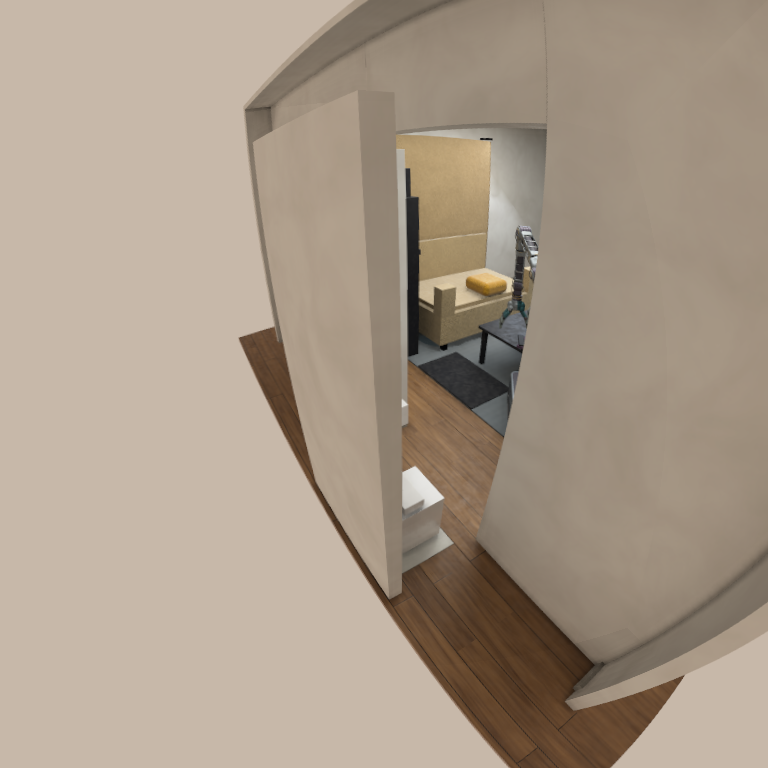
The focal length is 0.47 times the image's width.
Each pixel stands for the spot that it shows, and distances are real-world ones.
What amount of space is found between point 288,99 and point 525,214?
4179 millimetres

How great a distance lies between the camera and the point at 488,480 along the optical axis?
7.808 feet

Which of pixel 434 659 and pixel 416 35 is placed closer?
pixel 416 35

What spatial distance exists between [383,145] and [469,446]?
2.363 m

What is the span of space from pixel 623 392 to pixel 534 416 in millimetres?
420

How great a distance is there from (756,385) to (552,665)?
5.341 ft

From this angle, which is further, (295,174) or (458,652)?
(458,652)

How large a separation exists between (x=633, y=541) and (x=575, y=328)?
30.90 inches

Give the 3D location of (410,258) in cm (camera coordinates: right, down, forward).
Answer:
(23.8, -112.9, 310.8)

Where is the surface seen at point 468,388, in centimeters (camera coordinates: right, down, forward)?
(76.4, 4.1, 320.2)

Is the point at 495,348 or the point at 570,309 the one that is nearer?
the point at 570,309

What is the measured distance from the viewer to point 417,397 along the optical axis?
3.181 metres

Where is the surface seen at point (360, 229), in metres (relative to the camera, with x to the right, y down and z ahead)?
(-0.047, -0.312, 0.683)

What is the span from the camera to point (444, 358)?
3632 mm

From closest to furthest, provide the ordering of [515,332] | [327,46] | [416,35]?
[416,35]
[327,46]
[515,332]

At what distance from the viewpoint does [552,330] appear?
109.6 centimetres

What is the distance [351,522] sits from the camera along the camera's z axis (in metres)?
1.802

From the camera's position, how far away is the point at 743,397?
567 millimetres

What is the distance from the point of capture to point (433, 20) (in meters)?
0.884

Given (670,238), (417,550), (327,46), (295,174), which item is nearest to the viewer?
(670,238)

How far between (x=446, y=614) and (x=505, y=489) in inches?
30.10

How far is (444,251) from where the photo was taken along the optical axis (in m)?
4.303

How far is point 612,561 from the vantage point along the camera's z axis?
3.551 feet
